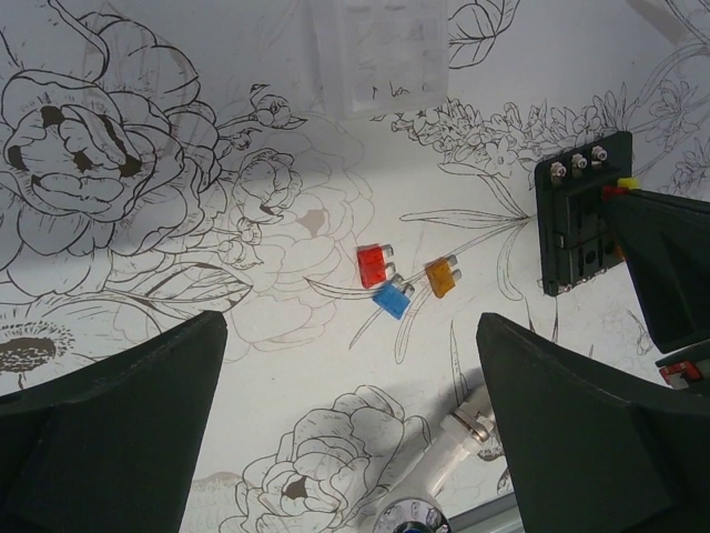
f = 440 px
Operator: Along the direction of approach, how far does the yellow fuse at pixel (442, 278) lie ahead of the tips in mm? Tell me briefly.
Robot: Looks like 64 millimeters.
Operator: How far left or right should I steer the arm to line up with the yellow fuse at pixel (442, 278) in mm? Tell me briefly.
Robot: Close to 53 millimeters right.
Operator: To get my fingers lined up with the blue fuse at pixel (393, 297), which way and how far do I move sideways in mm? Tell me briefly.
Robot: Around 26 millimeters right.
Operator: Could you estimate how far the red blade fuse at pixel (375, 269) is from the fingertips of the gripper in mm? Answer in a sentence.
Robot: The gap is 71 millimeters.
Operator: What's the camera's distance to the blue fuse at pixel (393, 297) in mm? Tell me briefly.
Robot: Maybe 227 millimeters.
